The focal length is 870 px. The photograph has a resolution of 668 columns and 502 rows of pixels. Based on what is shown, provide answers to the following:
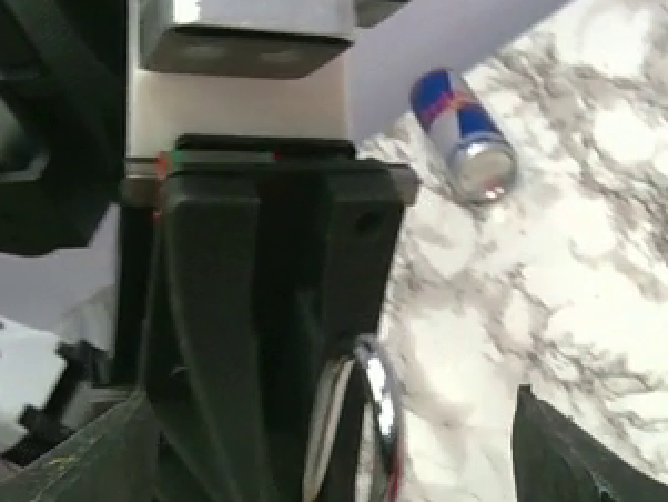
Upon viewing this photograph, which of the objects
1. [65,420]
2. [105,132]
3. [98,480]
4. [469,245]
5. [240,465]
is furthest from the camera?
[469,245]

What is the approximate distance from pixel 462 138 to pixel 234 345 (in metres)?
0.471

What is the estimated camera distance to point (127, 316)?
0.821 feet

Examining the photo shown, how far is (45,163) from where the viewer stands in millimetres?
313

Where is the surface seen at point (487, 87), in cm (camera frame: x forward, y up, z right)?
(78.5, 14.5, 13.7)

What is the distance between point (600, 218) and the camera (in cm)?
61.3

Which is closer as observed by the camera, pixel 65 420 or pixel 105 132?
pixel 105 132

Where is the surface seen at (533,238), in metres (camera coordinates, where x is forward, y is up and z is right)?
(0.630, 0.008, 0.145)

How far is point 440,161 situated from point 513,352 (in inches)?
8.92

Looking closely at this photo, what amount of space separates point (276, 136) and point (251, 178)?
18 mm

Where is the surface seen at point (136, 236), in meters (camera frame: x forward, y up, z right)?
(0.232, 0.004, -0.052)

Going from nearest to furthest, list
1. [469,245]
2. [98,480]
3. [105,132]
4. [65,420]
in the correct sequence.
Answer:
[98,480], [105,132], [65,420], [469,245]

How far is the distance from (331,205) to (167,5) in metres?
0.064

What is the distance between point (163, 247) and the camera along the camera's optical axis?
8.50 inches

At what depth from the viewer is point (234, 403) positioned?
0.715 ft

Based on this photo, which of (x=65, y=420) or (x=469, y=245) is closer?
(x=65, y=420)

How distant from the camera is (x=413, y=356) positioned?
1.984 feet

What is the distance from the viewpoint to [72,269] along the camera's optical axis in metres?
0.822

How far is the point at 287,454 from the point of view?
23.4 cm

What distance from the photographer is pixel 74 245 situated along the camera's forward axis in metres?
0.332

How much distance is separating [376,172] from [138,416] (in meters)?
0.108

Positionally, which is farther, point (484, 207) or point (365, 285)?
point (484, 207)

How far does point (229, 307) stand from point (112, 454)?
0.093 metres
